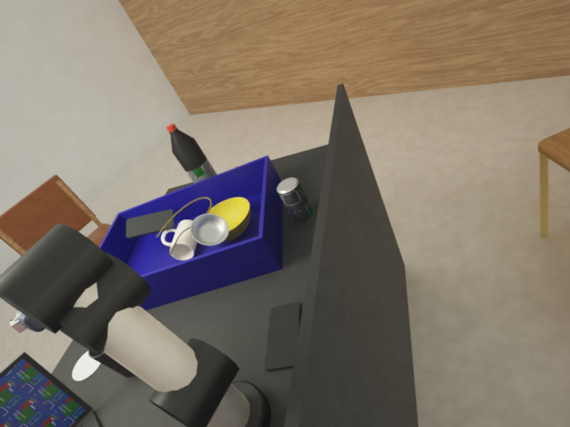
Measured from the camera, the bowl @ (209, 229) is 108.7 cm away.
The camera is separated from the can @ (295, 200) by 102.9 cm.
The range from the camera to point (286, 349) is 77.8 cm.
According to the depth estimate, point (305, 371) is 51.8 cm from the camera.
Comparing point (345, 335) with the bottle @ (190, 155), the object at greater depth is the bottle @ (190, 155).
